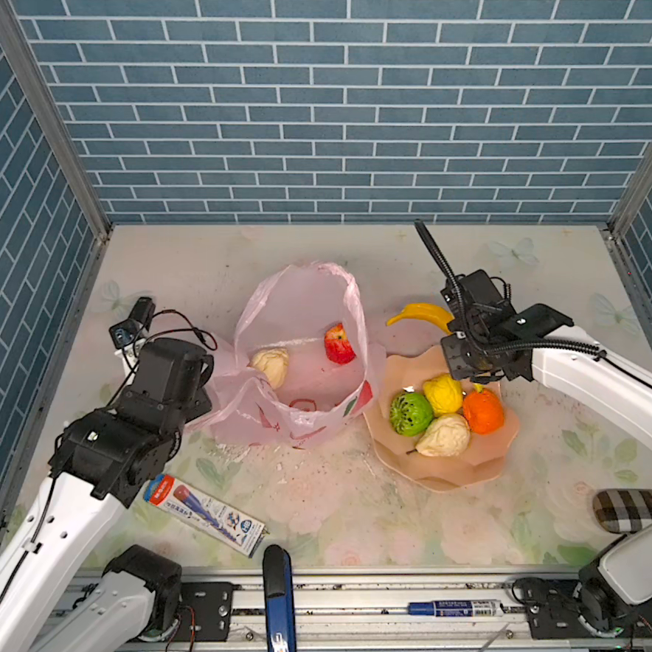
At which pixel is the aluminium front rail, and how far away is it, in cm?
(446, 610), 74.4 cm
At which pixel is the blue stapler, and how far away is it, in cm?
(280, 621), 71.3 cm
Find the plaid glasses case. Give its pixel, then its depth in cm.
(616, 510), 81.1 cm
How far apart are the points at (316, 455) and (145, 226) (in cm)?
69.4
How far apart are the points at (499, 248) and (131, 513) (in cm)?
88.3
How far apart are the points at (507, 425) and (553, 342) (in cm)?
33.5
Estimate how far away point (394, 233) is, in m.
1.225
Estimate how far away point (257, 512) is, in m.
0.840
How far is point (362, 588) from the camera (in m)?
0.785
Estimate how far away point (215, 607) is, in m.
0.751
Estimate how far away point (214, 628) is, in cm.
73.7
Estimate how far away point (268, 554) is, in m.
0.753
